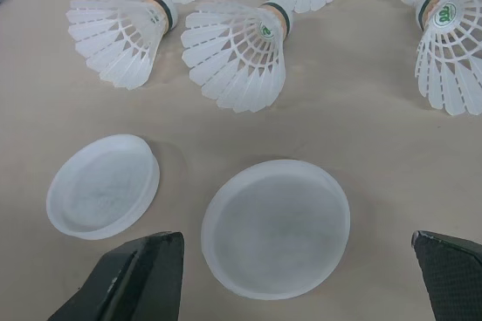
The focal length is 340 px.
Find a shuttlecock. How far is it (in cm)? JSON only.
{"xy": [232, 39], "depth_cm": 20.4}
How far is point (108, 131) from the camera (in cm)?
21.3
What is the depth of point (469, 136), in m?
0.15
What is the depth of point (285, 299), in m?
0.13
